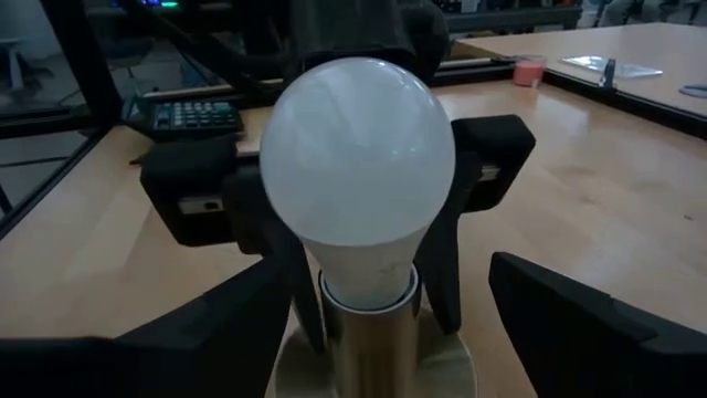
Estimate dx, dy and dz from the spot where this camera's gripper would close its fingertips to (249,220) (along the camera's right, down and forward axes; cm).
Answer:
(-6.1, -0.9, 6.2)

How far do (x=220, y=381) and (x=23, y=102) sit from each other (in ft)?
12.841

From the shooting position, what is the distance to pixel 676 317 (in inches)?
8.45

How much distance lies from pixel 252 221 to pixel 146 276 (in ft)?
0.482

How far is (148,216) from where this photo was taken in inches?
13.03

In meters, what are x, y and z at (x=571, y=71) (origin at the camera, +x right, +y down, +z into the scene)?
(0.398, -0.236, 0.655)

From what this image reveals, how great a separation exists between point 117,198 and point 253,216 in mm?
273

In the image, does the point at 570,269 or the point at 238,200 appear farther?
the point at 570,269

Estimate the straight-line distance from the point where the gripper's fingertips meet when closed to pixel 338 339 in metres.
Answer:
0.053

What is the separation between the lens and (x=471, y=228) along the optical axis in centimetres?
29.3

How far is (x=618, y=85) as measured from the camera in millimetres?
586

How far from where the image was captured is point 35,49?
3090 mm

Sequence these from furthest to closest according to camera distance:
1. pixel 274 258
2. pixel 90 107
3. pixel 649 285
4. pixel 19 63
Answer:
pixel 19 63 → pixel 90 107 → pixel 649 285 → pixel 274 258

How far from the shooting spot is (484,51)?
86.1 centimetres

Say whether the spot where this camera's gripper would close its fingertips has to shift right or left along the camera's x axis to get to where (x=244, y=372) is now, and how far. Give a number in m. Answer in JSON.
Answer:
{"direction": "left", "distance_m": 0.033}

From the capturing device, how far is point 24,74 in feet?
9.828

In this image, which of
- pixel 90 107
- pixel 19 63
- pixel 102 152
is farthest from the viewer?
pixel 19 63

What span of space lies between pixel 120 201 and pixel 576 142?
19.73 inches

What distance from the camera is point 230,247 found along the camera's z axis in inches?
11.36

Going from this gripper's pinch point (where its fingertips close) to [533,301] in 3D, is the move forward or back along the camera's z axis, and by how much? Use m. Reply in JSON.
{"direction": "back", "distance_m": 0.026}

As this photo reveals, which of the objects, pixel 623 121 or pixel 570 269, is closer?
pixel 570 269

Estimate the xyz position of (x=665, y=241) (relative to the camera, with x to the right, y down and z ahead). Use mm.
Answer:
(233, 31, 268)

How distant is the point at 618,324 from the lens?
62mm

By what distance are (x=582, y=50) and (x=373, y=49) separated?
2.897ft

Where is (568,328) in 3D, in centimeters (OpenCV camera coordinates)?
(4.3, 2.6, 7.2)

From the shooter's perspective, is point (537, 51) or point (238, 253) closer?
point (238, 253)

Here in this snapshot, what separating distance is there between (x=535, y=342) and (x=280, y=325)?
0.204 feet
